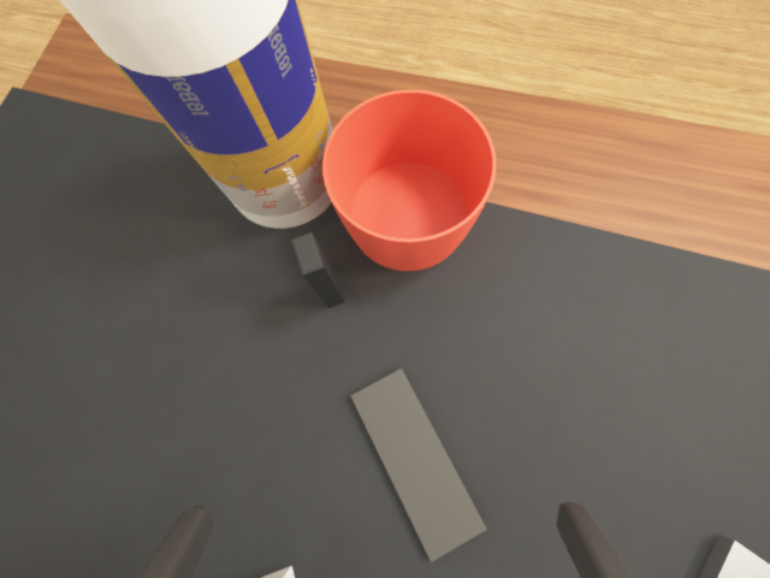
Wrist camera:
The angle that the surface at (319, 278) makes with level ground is 90°.
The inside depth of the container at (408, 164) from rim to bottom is 48mm.
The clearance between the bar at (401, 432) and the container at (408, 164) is 50mm.
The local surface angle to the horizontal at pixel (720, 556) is 89°.
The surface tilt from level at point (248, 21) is 90°.
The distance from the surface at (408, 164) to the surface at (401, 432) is 142mm.
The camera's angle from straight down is 16°.
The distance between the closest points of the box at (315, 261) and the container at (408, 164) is 15mm.
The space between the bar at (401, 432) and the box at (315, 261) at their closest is 43mm.
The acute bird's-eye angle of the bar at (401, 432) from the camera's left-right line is 62°.
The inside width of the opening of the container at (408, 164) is 71mm.
